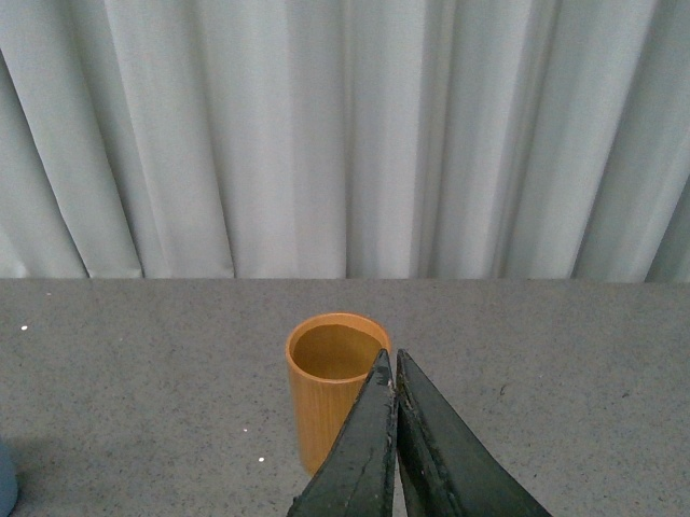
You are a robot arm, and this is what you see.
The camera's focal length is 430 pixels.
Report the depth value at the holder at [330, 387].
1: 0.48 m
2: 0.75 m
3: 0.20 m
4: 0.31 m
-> 4
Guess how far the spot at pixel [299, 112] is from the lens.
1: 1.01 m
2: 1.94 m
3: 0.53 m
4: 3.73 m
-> 3
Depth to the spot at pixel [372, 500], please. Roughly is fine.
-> 0.06 m.
